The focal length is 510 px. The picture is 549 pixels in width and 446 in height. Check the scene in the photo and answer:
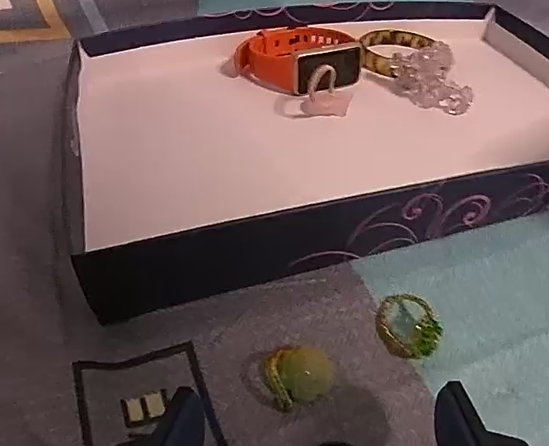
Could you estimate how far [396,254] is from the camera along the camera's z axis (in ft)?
0.607

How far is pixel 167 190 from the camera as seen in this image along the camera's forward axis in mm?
210

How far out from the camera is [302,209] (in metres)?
0.156

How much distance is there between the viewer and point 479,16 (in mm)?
339

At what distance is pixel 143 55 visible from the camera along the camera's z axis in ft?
0.935

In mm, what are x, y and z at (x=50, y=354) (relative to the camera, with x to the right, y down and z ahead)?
(-74, 41, 151)

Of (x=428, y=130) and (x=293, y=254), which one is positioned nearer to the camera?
(x=293, y=254)

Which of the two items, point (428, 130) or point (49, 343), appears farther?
point (428, 130)

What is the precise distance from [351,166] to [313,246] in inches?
2.61

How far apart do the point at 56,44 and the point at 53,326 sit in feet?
0.879

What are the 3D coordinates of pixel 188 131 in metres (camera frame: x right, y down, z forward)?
(-0.042, -0.045, 0.243)

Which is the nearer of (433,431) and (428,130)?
(433,431)

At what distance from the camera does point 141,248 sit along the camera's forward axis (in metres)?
0.145

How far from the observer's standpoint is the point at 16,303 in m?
0.164

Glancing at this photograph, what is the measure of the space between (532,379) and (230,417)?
0.097 m

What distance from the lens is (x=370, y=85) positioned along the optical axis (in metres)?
0.281

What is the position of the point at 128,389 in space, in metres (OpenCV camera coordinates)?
(-0.045, 0.049, 0.143)

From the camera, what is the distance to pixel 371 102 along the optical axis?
26.6 centimetres

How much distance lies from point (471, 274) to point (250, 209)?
0.089m

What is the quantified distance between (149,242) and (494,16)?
323 mm

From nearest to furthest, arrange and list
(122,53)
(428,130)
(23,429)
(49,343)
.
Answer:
(23,429)
(49,343)
(428,130)
(122,53)

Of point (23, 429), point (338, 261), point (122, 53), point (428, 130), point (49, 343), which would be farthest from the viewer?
point (122, 53)

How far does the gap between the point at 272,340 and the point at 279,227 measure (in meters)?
0.036
